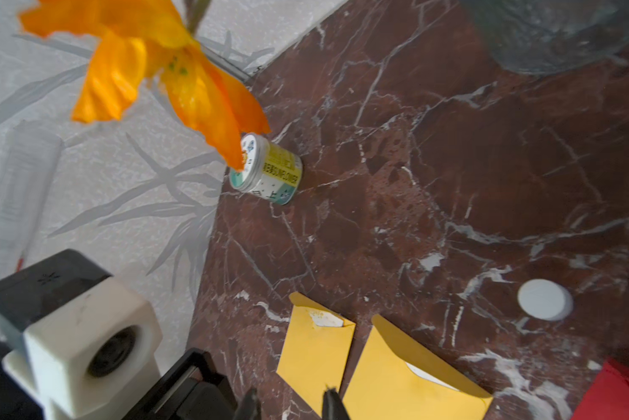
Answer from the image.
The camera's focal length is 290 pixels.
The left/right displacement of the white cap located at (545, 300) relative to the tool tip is 0.162m right.
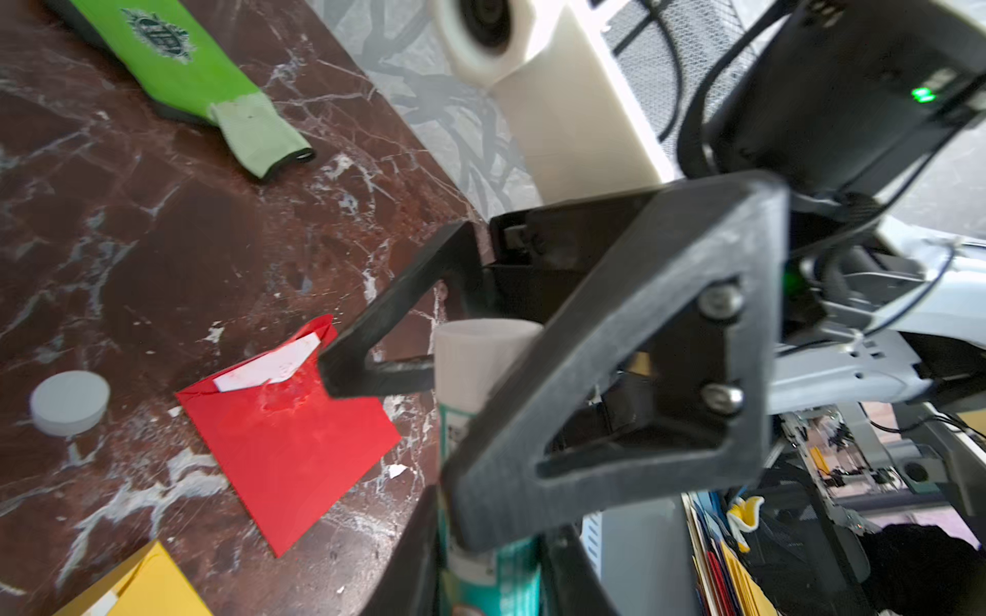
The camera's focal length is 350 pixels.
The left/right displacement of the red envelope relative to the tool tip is 0.133m left.
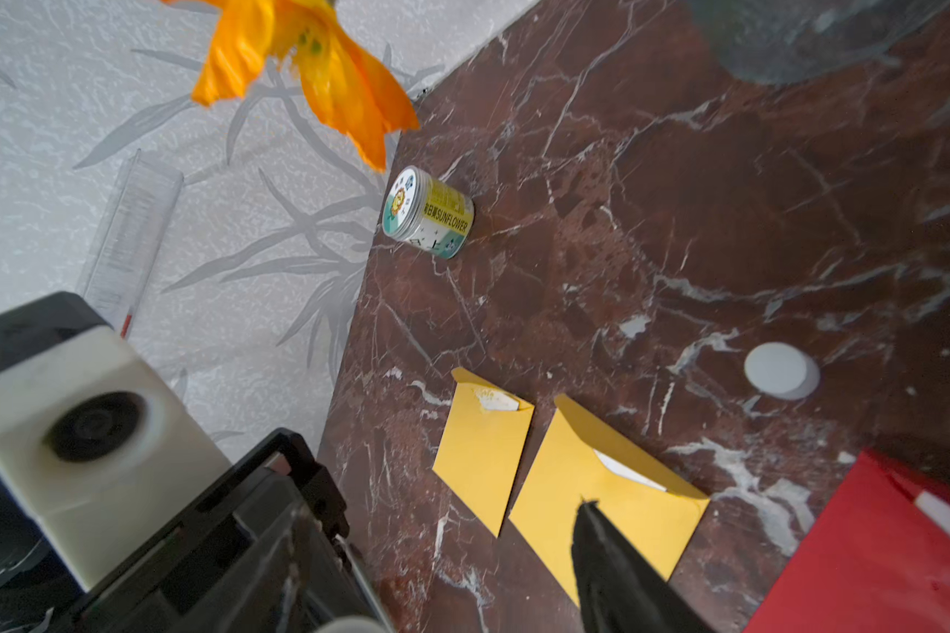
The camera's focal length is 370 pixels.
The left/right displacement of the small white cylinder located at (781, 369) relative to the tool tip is 0.165m right.
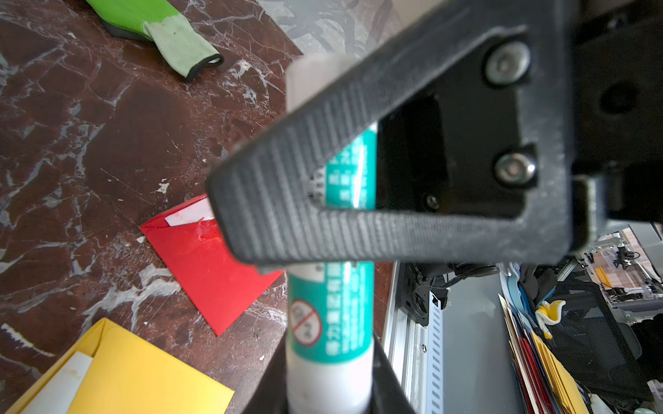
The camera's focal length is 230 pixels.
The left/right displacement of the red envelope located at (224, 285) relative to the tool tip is 0.100m left.
